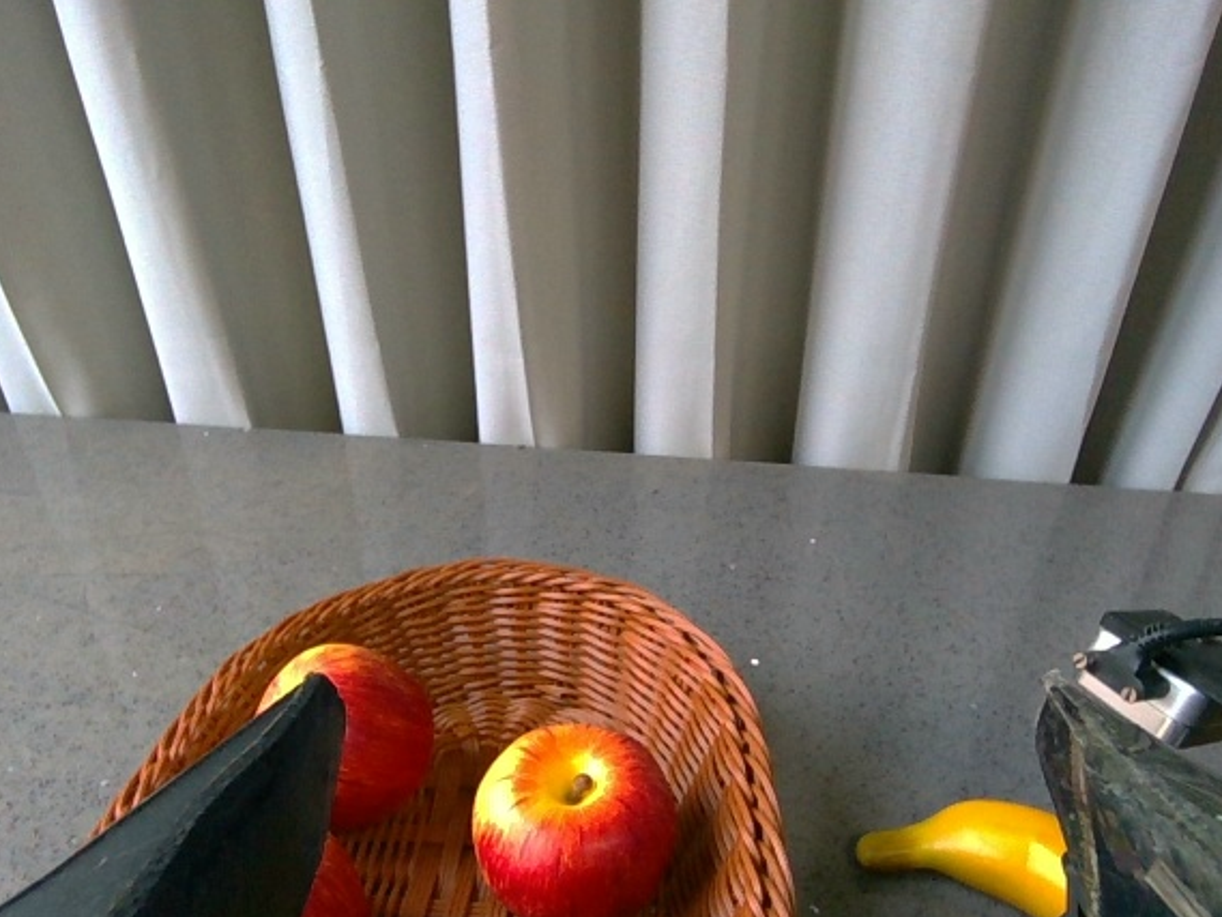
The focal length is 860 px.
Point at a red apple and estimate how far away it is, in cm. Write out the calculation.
Location: (574, 808)
Edge pixels: (473, 828), (677, 828)
Apparent span = 677 − 473 = 204 px
True span ≈ 7.1 cm
Depth = focal length × true span ÷ apparent span = 860 × 7.1 ÷ 204 = 29.9 cm
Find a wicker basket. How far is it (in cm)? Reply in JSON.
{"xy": [516, 647], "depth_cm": 43.5}
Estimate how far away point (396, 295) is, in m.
0.666
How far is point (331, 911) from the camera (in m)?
0.271
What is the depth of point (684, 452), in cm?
69.2
